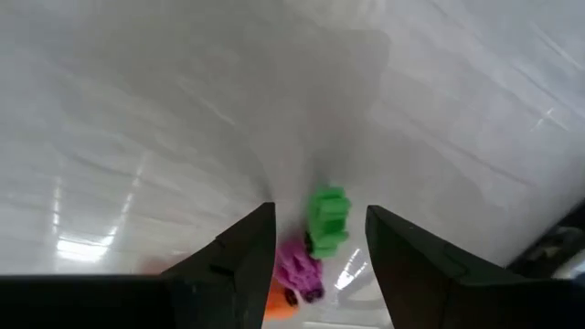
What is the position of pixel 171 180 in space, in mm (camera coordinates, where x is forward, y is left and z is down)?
(96, 40, 5)

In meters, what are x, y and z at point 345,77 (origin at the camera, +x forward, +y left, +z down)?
(0.091, -0.016, -0.027)

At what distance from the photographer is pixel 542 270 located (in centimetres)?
15.9

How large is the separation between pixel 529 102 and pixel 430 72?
5.0 cm

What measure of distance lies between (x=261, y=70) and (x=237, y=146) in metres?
0.025

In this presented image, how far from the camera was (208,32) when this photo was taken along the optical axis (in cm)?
7.6

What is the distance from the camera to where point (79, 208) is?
94mm

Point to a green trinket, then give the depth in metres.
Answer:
(328, 219), 0.109 metres

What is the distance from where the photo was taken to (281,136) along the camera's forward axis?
9.7 cm

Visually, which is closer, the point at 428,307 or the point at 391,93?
the point at 428,307

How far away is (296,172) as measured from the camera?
10.6 centimetres

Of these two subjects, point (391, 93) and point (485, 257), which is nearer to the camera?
point (391, 93)

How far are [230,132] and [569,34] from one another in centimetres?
11.9

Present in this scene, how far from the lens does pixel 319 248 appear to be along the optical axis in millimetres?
114

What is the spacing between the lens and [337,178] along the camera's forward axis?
0.367 feet

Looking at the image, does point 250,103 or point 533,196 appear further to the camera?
point 533,196

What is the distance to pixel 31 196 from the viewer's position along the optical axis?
3.47 inches

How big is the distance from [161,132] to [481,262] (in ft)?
0.290
